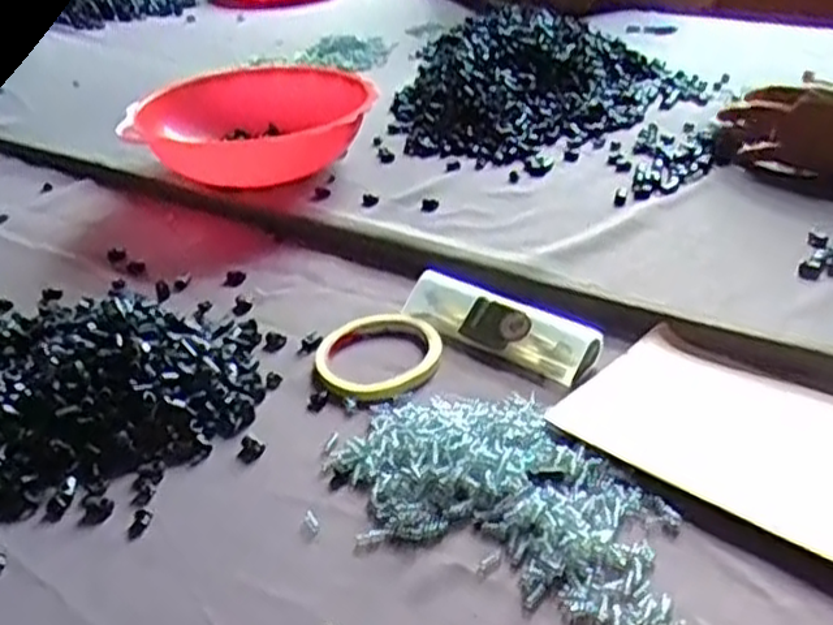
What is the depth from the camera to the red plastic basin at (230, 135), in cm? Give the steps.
Edges: (115, 130), (365, 113)
Physical size parallel to the image plane ≈ 27.0 cm
Apparent size = sqrt((365 - 115)^2 + (130 - 113)^2) = 251 px
Focal length ≈ 850 px
Distance = focal length * physical size / apparent size = 850 * 27.0 / 251 = 91.4 cm
